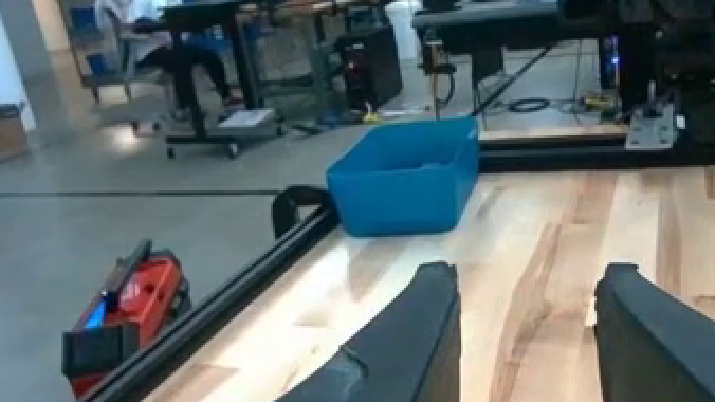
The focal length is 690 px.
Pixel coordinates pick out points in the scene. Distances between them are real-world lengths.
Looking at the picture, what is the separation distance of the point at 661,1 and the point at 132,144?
206.74 inches

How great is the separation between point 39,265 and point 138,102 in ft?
8.581

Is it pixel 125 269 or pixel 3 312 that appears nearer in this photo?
pixel 125 269

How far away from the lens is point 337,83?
509.1 cm

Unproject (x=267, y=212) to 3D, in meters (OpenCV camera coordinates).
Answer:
(-0.423, 0.053, 3.474)

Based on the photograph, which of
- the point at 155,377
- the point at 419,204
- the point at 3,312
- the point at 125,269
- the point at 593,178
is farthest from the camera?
the point at 3,312

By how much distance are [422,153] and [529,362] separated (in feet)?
1.355

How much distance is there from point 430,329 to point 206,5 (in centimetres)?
473.7

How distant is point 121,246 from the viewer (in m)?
3.395

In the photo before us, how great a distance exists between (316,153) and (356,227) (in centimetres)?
369.8

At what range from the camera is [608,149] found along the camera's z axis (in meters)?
0.726

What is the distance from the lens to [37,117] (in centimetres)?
579.0

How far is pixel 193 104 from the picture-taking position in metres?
4.837

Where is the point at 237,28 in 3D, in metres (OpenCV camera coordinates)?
(-0.776, -1.154, 4.703)

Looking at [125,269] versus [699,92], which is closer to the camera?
[699,92]

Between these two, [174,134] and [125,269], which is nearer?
[125,269]

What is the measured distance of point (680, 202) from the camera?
602 millimetres

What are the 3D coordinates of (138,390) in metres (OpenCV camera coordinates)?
(-0.140, 0.123, 0.480)

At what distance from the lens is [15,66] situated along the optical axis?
17.712 ft

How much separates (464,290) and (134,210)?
3.557 meters

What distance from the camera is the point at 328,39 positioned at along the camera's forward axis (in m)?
5.140

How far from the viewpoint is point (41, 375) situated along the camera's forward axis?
2375 mm

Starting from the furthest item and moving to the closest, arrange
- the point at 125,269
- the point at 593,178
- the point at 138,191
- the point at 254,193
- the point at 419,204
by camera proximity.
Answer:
the point at 138,191, the point at 254,193, the point at 125,269, the point at 593,178, the point at 419,204
